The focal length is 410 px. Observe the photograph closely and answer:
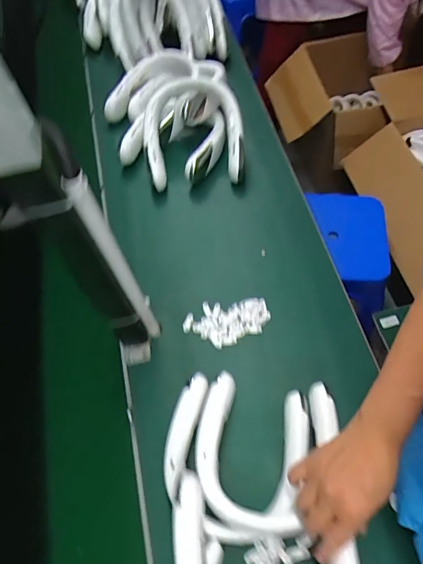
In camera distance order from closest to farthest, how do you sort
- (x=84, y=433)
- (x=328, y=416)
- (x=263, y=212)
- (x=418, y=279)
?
(x=328, y=416)
(x=84, y=433)
(x=263, y=212)
(x=418, y=279)

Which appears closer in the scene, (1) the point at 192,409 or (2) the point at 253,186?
(1) the point at 192,409

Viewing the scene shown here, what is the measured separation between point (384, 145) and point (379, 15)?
456mm

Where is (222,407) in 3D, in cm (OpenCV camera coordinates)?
(1.6, 17.8, 56.9)

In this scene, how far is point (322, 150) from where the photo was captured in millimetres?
1710

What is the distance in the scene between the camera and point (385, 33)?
1.545 metres

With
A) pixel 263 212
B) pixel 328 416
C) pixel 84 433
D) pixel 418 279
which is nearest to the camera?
pixel 328 416

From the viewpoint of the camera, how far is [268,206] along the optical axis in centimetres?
82.7

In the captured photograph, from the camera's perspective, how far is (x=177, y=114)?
86.6cm

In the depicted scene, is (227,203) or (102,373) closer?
(102,373)

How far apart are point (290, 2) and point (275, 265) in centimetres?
142.7

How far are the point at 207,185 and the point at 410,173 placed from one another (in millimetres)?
835

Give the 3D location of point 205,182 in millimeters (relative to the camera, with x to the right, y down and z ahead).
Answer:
(-11, -206, 862)

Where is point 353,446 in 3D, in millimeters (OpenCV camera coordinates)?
(144, 167, 400)

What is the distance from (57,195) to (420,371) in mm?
387

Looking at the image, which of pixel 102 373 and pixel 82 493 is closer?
pixel 82 493

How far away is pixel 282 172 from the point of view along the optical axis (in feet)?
2.768

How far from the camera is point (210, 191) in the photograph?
85.9 cm

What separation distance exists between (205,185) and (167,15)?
50.1 centimetres

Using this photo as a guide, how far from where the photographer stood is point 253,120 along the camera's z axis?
103.4cm

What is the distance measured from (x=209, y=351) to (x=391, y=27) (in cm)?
150.9

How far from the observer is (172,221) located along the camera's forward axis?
0.838 m

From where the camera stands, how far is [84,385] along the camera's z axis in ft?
2.195
